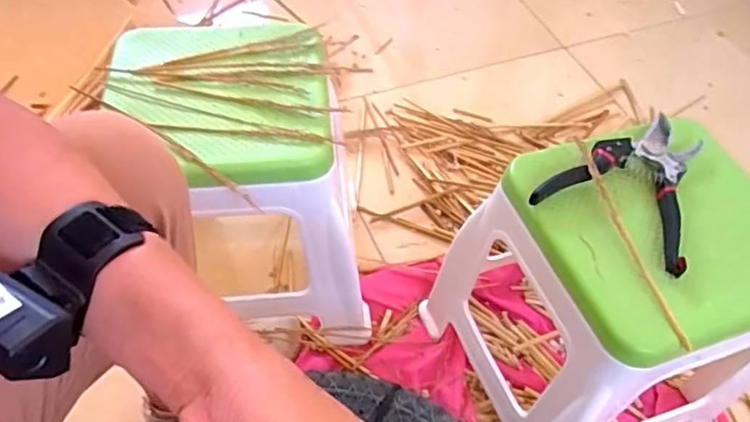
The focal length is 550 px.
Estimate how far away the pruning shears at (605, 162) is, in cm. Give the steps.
Edge pixels: (531, 192), (686, 270)
Real span across the view ≈ 16.6 cm
Span in pixels = √((686 - 531)² + (270 - 192)²) = 174 px
Distance from the camera = focal length × real span / span in pixels = 550 × 16.6 / 174 = 52.5 cm
